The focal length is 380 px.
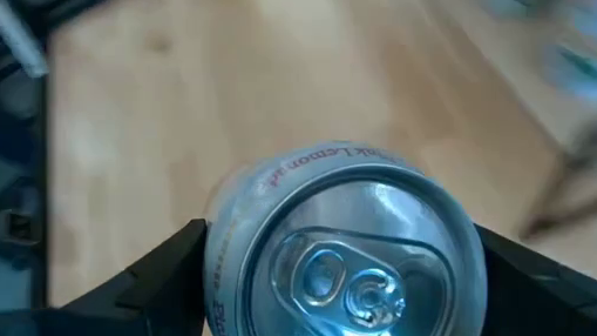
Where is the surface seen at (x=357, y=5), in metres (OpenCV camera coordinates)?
(0.076, -0.211, 0.506)

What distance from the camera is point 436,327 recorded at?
0.279ft

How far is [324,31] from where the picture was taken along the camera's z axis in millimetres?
505

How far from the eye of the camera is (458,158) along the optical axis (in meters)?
0.379

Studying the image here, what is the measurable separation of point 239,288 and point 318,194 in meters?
0.026

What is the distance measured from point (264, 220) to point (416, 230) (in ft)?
0.112

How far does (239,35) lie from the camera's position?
1.811 ft

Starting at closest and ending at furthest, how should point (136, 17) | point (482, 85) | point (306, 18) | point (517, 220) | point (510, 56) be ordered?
point (510, 56), point (517, 220), point (482, 85), point (306, 18), point (136, 17)

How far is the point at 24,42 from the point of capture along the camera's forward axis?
654mm

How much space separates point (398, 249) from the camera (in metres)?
0.085

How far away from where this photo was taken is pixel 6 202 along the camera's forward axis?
1.616ft

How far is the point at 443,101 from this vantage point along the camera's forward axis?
41.0 cm

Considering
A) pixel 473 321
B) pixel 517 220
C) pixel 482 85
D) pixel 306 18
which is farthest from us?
pixel 306 18

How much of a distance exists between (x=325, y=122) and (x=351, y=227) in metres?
0.366

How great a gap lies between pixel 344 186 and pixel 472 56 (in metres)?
0.403

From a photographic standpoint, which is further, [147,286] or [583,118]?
[583,118]

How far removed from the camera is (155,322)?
0.066 m

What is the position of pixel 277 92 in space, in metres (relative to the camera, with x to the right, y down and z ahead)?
(-0.027, -0.095, 0.485)

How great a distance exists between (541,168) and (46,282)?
1.873 feet

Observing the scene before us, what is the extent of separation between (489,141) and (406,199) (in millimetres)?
335

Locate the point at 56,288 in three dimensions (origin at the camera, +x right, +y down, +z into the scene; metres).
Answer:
(-0.299, 0.149, 0.461)

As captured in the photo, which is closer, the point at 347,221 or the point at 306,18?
the point at 347,221

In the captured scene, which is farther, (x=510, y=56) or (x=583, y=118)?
(x=510, y=56)
